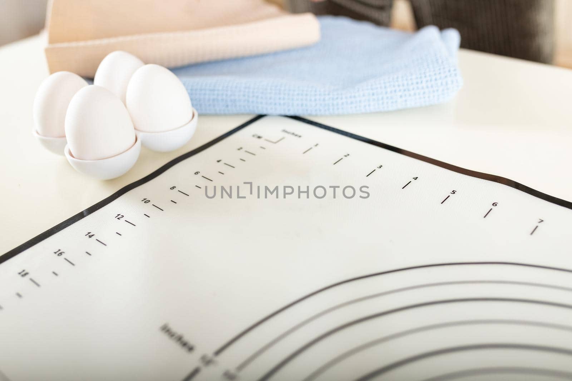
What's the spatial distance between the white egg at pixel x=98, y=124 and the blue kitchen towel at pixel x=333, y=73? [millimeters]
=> That's roughly 215 mm.
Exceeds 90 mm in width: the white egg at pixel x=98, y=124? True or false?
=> false
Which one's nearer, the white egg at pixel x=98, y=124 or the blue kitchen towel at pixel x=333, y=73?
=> It's the white egg.
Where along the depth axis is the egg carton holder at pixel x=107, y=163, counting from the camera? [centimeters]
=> 35.1 cm or so.
